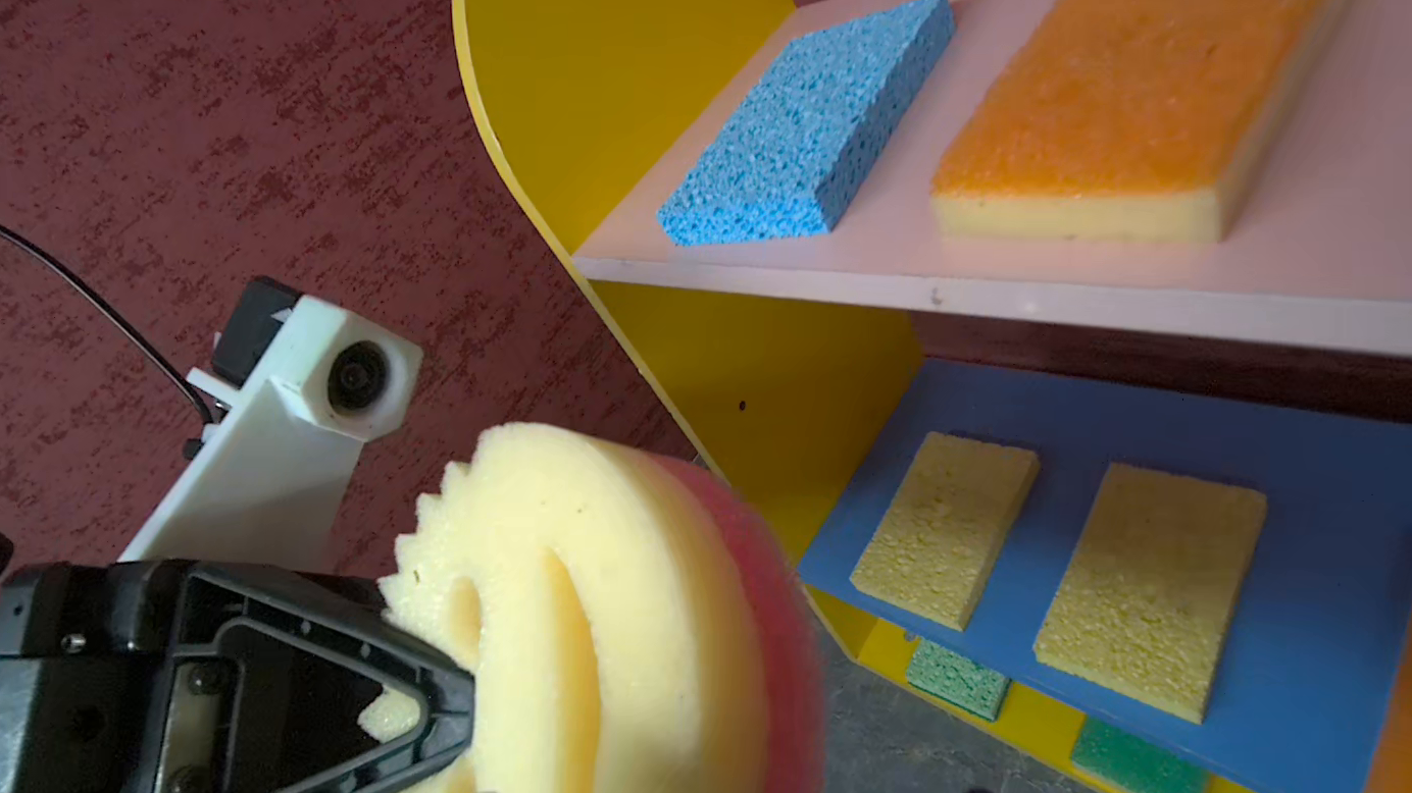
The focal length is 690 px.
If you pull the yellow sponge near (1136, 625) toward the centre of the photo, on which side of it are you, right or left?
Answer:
left
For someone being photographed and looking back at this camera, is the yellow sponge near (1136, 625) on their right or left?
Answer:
left
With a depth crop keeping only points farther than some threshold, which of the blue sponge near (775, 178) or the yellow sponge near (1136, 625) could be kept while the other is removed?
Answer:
the yellow sponge
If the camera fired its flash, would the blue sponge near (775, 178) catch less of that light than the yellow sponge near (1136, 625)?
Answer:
no
